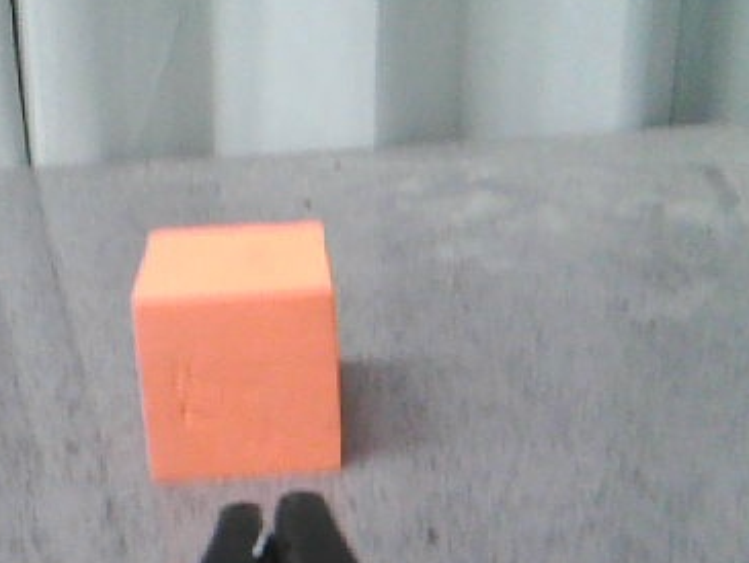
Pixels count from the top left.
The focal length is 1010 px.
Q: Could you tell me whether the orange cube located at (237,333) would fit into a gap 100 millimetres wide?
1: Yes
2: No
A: 1
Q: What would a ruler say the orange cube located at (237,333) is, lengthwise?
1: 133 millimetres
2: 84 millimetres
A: 2
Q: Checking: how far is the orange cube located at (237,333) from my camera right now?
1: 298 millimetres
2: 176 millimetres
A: 1
